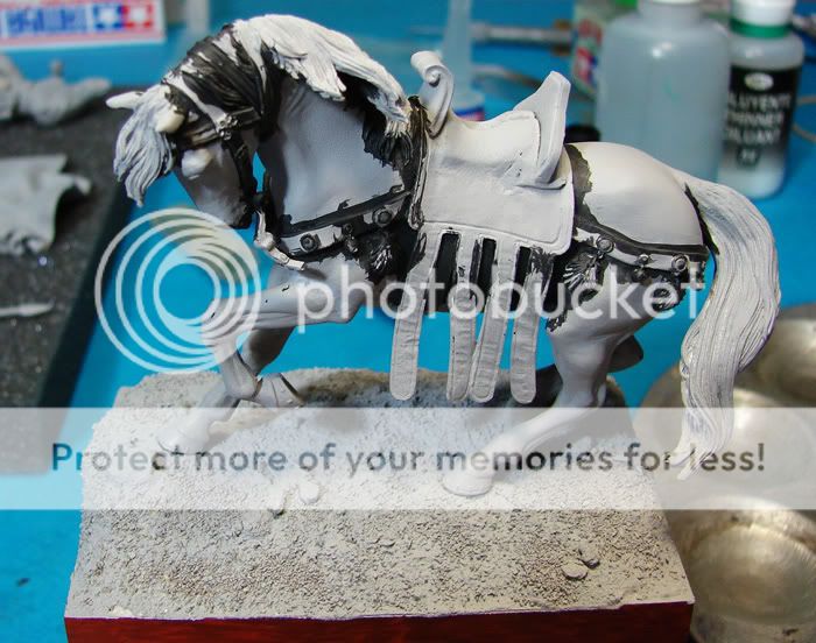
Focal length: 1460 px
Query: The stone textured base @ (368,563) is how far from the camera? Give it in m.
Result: 0.282 m.
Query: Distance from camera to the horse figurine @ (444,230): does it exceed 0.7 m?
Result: No.
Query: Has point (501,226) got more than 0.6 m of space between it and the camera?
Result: No.
